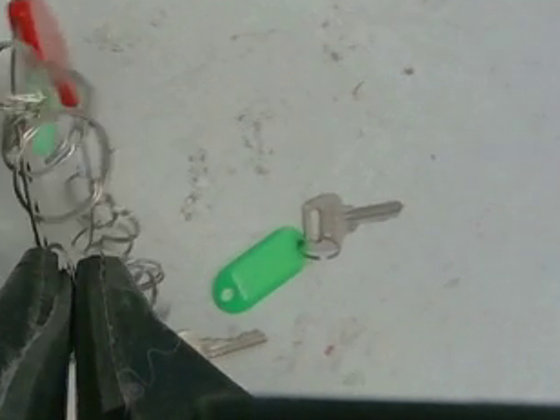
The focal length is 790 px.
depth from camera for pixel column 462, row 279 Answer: 420 millimeters
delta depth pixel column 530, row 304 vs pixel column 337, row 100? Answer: 90 millimeters
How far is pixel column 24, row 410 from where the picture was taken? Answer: 76 millimeters
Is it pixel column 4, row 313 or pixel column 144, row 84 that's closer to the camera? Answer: Pixel column 4, row 313
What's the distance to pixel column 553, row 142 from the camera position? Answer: 438 millimeters
